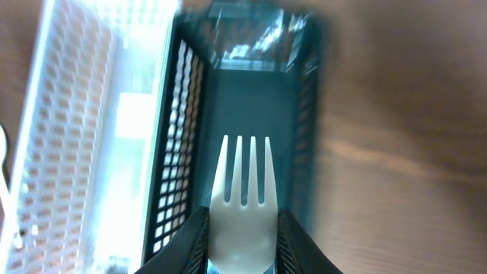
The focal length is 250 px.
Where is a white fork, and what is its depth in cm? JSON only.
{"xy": [242, 239], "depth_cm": 8.7}
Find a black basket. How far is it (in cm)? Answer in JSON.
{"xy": [246, 95], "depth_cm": 27.4}
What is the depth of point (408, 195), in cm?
24.5
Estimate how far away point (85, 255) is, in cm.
28.3
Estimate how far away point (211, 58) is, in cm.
26.8
